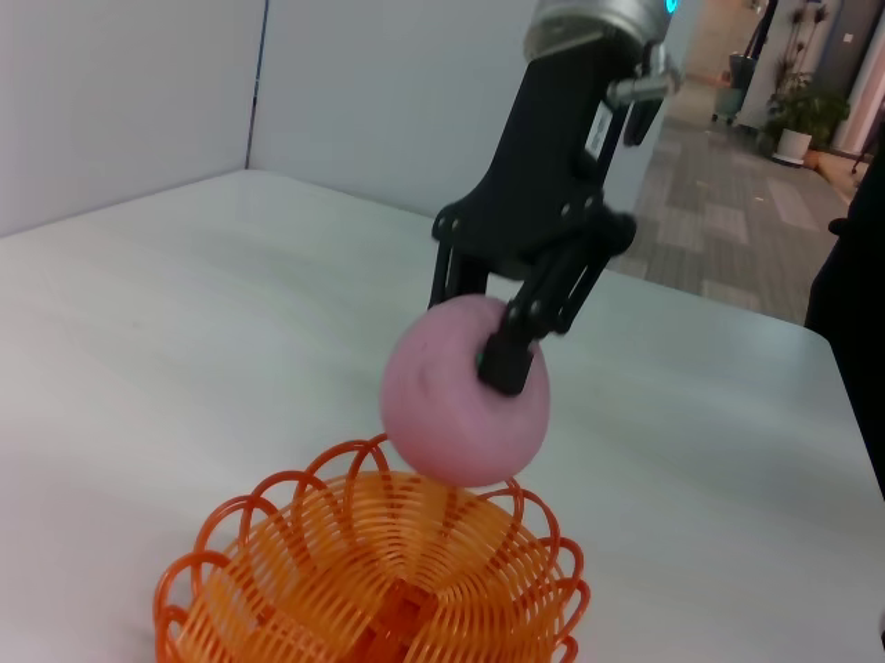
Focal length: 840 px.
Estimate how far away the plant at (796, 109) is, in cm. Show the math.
Real size: about 32.1 cm
Opposite edges: (775, 95), (831, 133)
Apparent size = sqrt((831 - 775)^2 + (133 - 95)^2) = 68 px
Distance = focal length * real size / apparent size = 840 * 32.1 / 68 = 396.5 cm
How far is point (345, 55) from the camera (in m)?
0.771
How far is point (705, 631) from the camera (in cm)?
33.7
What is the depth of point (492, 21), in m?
0.730
